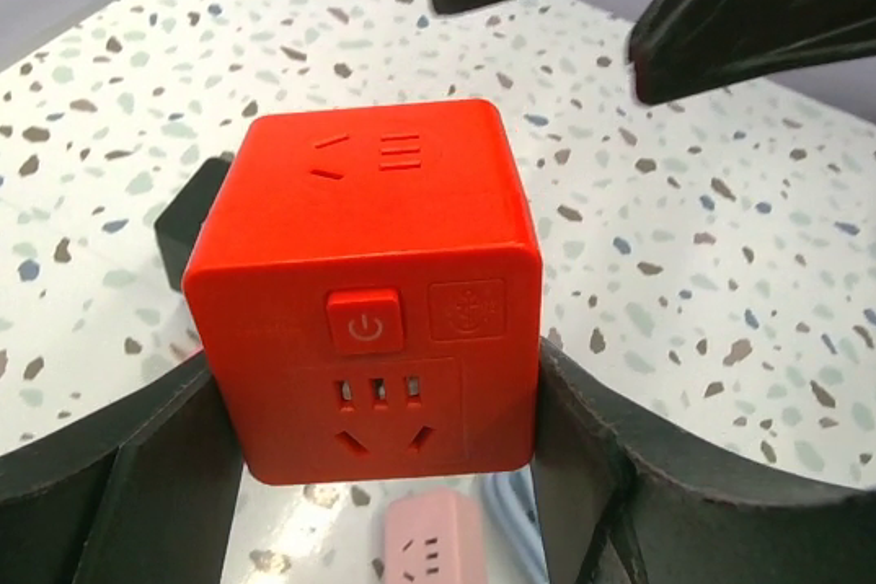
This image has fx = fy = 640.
Imagine a barrier running down the right edge of the frame. Which would be nearer to it sideways, the black cube socket at pixel (x=176, y=227) or the pink plug?
(A) the black cube socket
(B) the pink plug
(B)
If this photo were printed on thin paper and viewed through the back against a light, would the pink plug appear to the left or right of the black cube socket at pixel (x=176, y=227)?
(A) right
(B) left
(B)
Cropping slivers off the image's upper edge, which object is lost sooner, the pink plug or the red plastic cube socket at pixel (x=362, y=284)?
(A) the pink plug
(B) the red plastic cube socket
(B)
